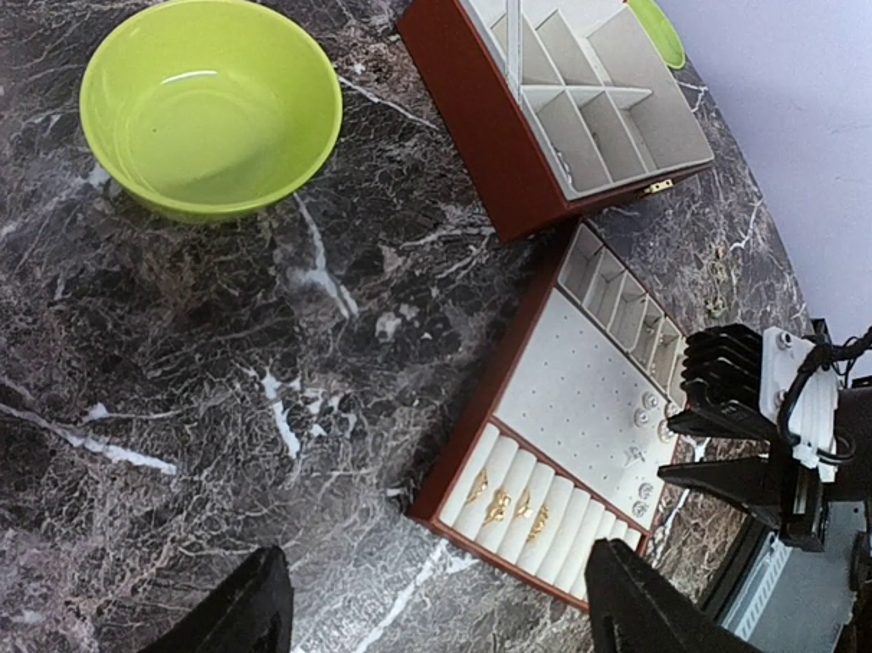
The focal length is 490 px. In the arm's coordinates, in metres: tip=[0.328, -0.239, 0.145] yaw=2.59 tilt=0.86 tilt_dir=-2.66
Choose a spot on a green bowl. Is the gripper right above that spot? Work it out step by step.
Green bowl: pixel (213, 99)
Going straight down, the gripper lands at: (288, 507)
Offset right in the image ≈ -0.058 m
Offset up in the image ≈ 0.186 m
Image right, in the arm's axes = (cos(yaw), sin(yaw)) = (cos(2.59), sin(2.59)) = (-0.852, 0.524)
Image up, in the arm's axes = (-sin(yaw), cos(yaw)) = (-0.524, -0.852)
Move = offset right × image right + offset up × image up = -0.058 × (-0.852, 0.524) + 0.186 × (-0.524, -0.852) = (-0.048, -0.189) m
Goal = tip + move = (0.328, -0.239) + (-0.048, -0.189) = (0.280, -0.428) m
Length of the move = √((-0.048)² + (-0.189)²) = 0.195 m
Lined up (within 0.02 m)? 0.195 ≥ 0.02, so no
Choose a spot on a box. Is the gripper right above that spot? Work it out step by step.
Box: pixel (574, 160)
Going straight down, the gripper lands at: (288, 507)
Offset right in the image ≈ 0.174 m
Offset up in the image ≈ 0.217 m
Image right, in the arm's axes = (cos(yaw), sin(yaw)) = (cos(2.59), sin(2.59)) = (-0.852, 0.524)
Image up, in the arm's axes = (-sin(yaw), cos(yaw)) = (-0.524, -0.852)
Move = offset right × image right + offset up × image up = 0.174 × (-0.852, 0.524) + 0.217 × (-0.524, -0.852) = (-0.262, -0.094) m
Goal = tip + move = (0.328, -0.239) + (-0.262, -0.094) = (0.066, -0.333) m
Length of the move = √((-0.262)² + (-0.094)²) = 0.278 m
Lined up (within 0.02 m)? 0.278 ≥ 0.02, so no
